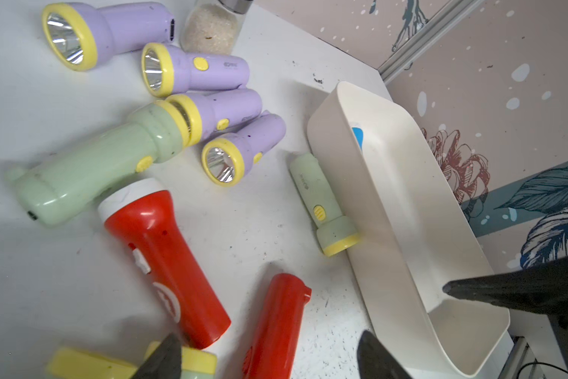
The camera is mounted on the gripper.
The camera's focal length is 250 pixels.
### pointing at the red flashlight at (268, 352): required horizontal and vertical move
Right: 0.1 cm, down: 9.6 cm.

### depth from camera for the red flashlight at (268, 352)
19.1 cm.

